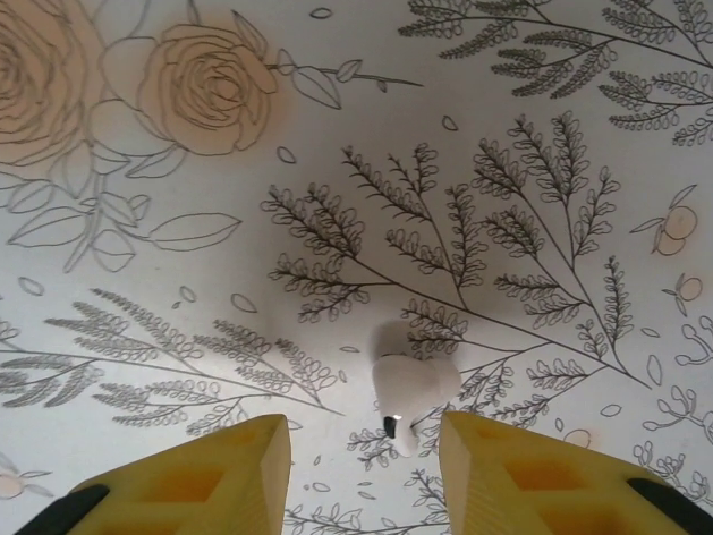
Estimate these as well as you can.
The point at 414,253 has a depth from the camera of 4 inches.
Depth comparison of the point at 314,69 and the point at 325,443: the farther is the point at 325,443.
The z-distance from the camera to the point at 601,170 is 4 inches.
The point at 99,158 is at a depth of 4 inches.
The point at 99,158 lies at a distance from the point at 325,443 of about 4 inches.
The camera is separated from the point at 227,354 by 4 inches.
